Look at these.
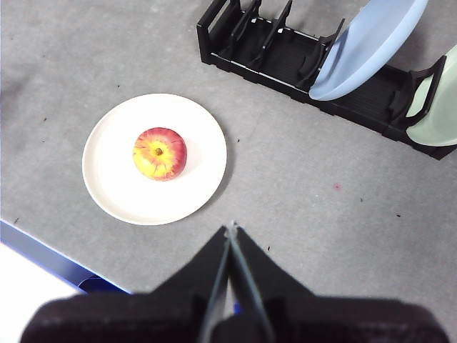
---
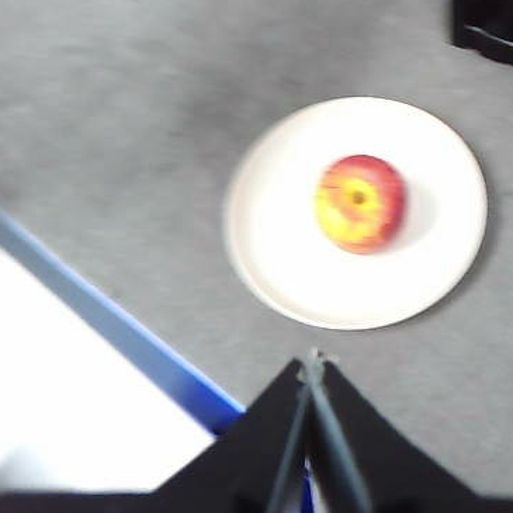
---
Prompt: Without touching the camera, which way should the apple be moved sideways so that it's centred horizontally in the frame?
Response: Left

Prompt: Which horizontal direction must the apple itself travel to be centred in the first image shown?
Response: Right

